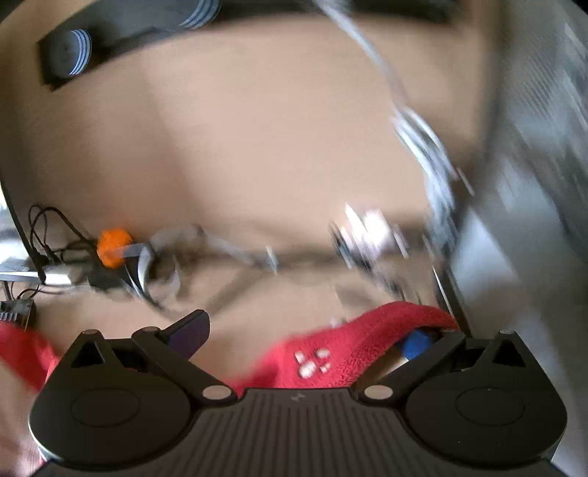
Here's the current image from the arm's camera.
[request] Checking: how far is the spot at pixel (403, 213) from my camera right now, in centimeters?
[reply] 29.9 cm
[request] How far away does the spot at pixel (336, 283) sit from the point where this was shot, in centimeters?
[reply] 30.5 cm
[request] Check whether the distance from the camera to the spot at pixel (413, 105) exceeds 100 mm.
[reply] yes
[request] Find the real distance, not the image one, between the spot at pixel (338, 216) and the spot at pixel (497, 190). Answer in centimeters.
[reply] 17.2 cm
